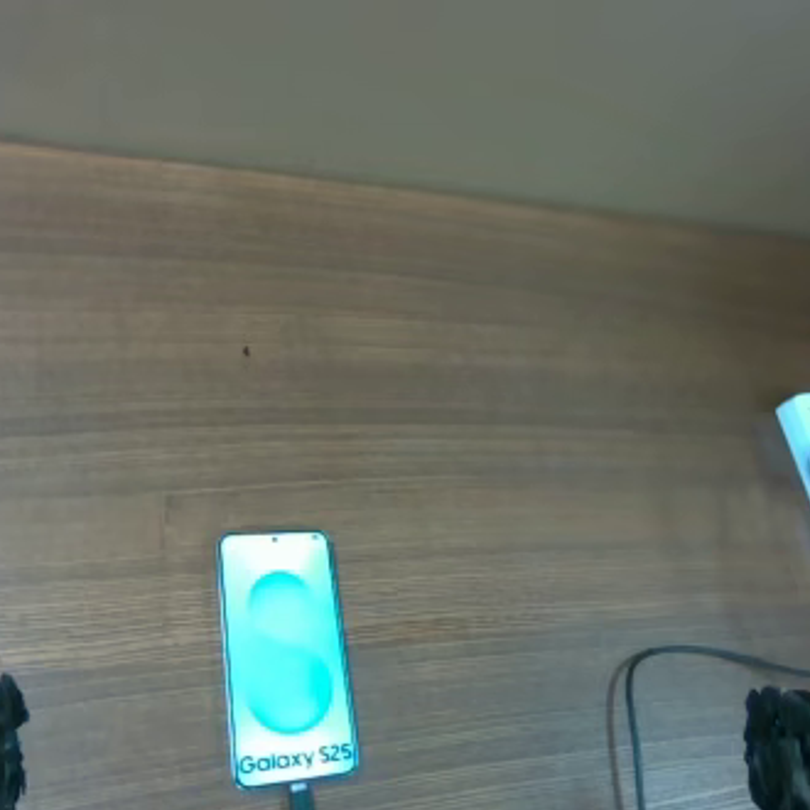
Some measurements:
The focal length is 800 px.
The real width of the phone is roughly 0.070 metres.
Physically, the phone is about 0.142 metres in length.
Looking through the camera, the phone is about 0.461 metres away.
